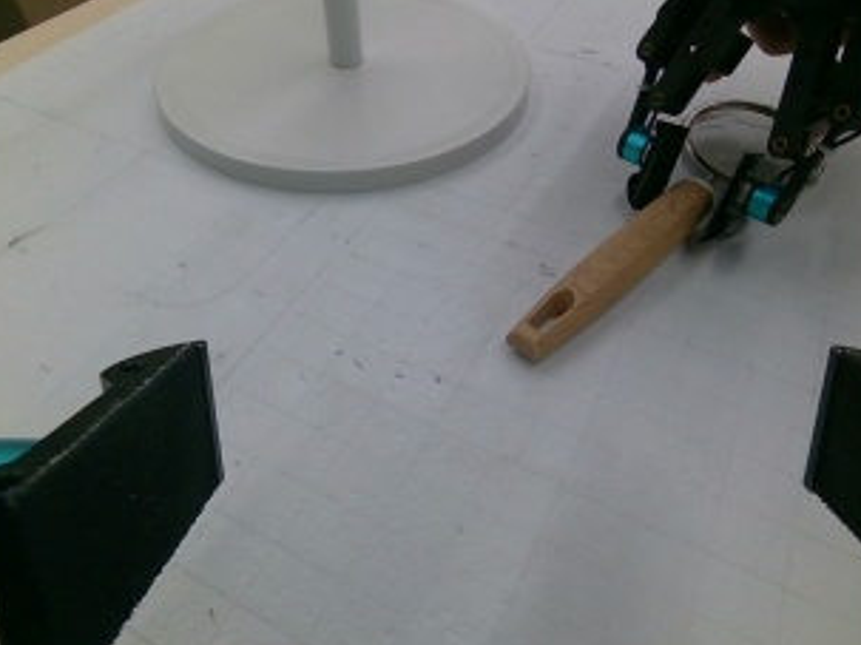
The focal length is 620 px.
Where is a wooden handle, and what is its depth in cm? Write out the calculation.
Location: (657, 228)
Edges: (594, 249), (628, 287)
Size in the image = sqrt((628 - 594)^2 + (287 - 249)^2) = 51 px
Real size ≈ 2.1 cm
Distance from the camera = focal length * real size / size in the image = 620 * 2.1 / 51 = 25.5 cm
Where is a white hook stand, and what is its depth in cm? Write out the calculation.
Location: (308, 109)
Edges: (157, 93), (524, 93)
Size in the image = 524 - 157 = 367 px
Real size ≈ 19.8 cm
Distance from the camera = focal length * real size / size in the image = 620 * 19.8 / 367 = 33.4 cm
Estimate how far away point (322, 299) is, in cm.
25.5
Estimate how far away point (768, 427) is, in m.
0.222
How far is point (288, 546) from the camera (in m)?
0.190
